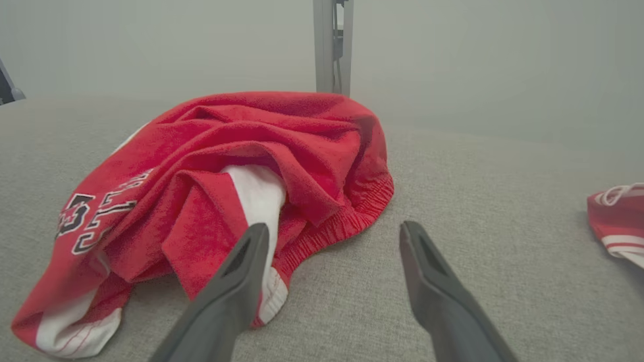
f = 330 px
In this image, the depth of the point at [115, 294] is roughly 0.175 m.
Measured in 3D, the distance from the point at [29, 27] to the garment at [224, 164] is 1.047 m.
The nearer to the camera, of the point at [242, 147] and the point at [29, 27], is the point at [242, 147].
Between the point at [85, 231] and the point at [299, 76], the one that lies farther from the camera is the point at [299, 76].
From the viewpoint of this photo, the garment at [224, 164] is 0.166 m away.
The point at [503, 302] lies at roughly 0.184 m from the camera.
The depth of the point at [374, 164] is 0.231 m.
